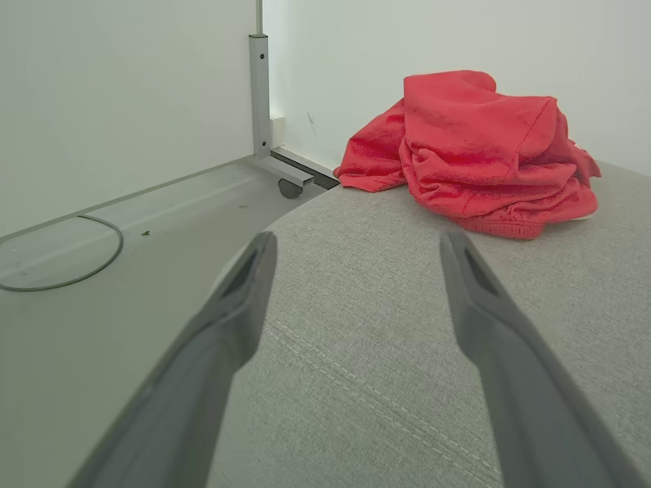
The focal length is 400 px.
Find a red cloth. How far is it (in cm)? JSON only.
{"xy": [467, 142], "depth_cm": 33.5}
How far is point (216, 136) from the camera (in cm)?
96.2
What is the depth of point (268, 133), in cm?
107.0
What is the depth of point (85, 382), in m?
0.560
